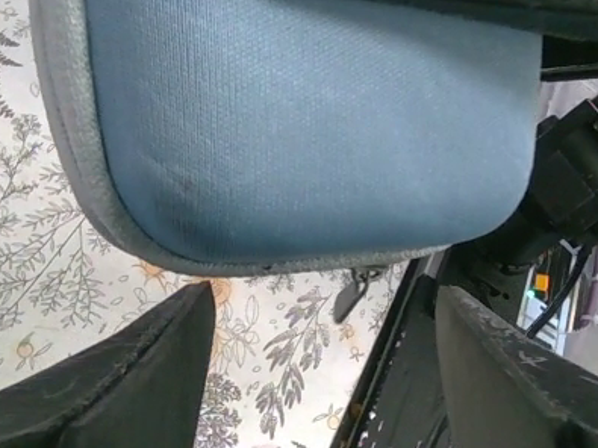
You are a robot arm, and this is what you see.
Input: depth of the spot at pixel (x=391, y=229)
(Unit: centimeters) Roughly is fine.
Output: The spot at pixel (x=391, y=229) sits about 10 cm away.
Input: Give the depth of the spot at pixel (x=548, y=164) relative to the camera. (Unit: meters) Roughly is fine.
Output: 0.42 m from the camera.
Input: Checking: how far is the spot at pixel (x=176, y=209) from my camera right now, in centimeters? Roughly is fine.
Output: Looks like 9 cm.
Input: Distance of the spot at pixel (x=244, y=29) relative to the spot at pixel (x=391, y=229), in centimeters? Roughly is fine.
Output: approx 4 cm
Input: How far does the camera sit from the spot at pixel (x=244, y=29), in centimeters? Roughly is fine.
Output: 8 cm from the camera.
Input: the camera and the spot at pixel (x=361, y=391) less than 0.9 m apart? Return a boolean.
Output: true
